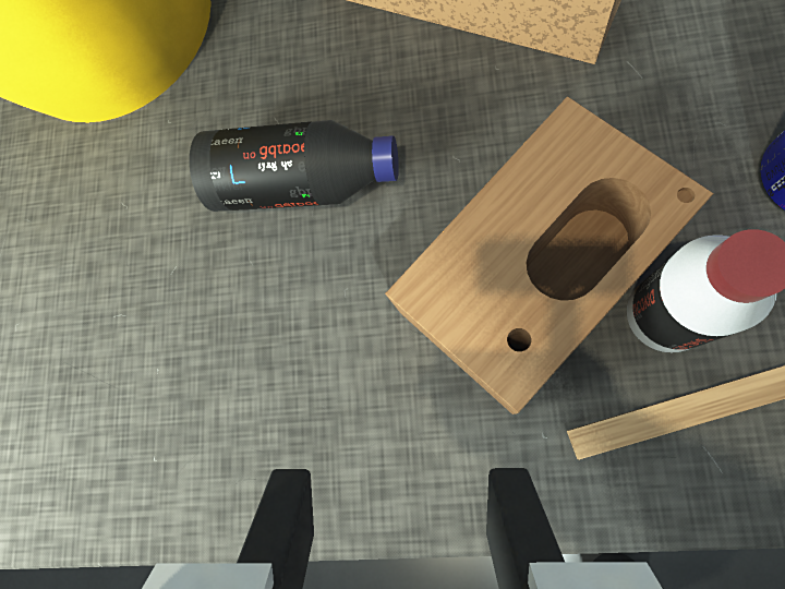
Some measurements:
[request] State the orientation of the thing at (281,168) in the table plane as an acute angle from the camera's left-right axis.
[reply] 1 deg
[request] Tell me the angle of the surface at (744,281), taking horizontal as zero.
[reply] 0 deg
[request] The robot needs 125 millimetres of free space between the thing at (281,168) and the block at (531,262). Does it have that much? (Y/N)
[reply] N
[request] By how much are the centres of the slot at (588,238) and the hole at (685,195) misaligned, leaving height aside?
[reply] 57 millimetres
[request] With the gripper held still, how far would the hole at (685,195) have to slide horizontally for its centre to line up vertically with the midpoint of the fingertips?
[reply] 192 millimetres
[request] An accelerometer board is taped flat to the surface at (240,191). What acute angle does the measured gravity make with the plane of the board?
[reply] 31 deg
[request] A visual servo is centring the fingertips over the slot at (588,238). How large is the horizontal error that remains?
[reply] 142 millimetres
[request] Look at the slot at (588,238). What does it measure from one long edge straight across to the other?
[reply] 41 millimetres
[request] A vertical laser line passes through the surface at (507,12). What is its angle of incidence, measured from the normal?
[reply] 90 deg
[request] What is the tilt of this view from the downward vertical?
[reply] 16 deg
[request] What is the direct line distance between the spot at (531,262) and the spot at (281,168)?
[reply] 174 millimetres
